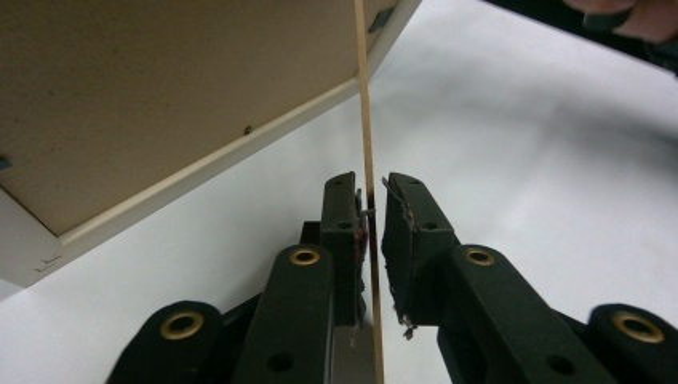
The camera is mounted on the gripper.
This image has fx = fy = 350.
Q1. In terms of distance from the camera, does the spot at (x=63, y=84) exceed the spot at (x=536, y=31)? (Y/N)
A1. N

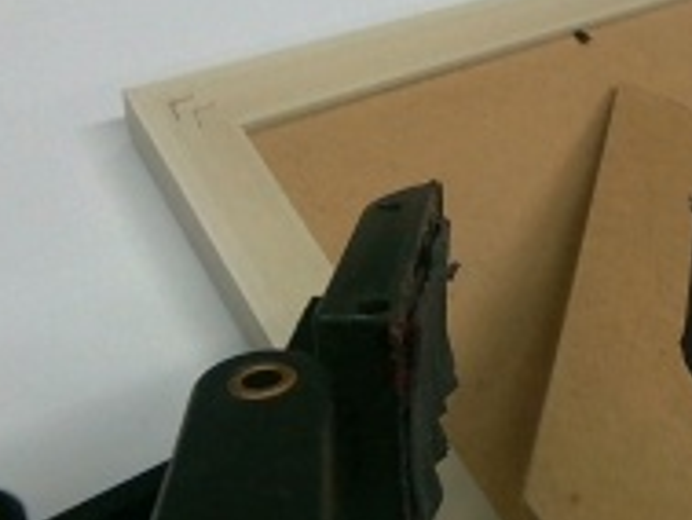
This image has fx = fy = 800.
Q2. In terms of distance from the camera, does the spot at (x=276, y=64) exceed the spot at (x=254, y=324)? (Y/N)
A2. Y

